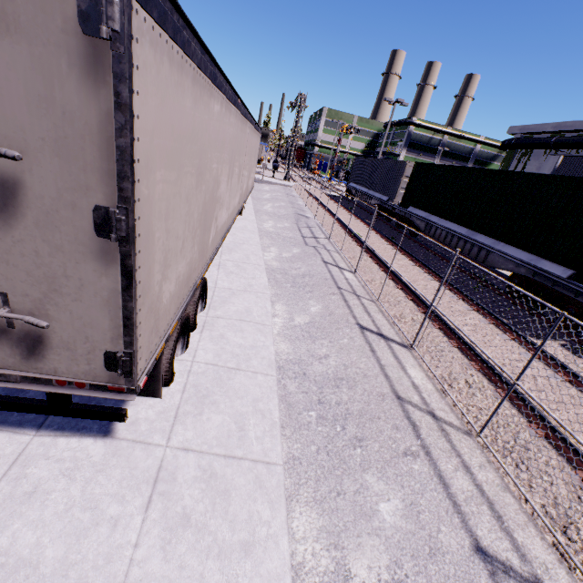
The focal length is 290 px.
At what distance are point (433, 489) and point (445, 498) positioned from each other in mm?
143

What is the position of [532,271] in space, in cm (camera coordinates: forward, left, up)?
(922, -762, 62)

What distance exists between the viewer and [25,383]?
239 centimetres

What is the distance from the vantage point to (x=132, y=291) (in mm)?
2039

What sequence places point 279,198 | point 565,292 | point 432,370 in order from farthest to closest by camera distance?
point 279,198 > point 565,292 > point 432,370

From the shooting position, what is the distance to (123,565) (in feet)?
7.13

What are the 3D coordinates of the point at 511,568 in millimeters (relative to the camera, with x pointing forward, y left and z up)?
(2828, -2134, -2691)

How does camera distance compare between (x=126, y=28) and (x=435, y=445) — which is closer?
(x=126, y=28)

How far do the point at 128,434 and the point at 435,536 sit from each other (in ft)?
10.9

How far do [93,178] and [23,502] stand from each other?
2.68 m

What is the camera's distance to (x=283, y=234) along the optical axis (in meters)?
13.8

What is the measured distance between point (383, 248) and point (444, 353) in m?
8.27

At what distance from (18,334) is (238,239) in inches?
321

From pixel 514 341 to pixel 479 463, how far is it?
4599 mm

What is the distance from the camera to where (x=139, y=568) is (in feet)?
7.13

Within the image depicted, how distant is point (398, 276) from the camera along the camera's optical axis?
30.3 ft

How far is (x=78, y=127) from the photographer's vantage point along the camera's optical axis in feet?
5.30

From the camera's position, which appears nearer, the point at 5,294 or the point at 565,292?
the point at 5,294

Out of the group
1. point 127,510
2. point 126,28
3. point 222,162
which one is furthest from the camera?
point 222,162

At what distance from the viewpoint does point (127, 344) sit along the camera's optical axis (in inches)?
87.7

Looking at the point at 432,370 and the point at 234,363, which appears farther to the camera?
the point at 432,370

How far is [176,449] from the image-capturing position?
9.96ft

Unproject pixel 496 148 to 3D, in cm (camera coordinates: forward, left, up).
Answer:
(6406, -4494, 3133)
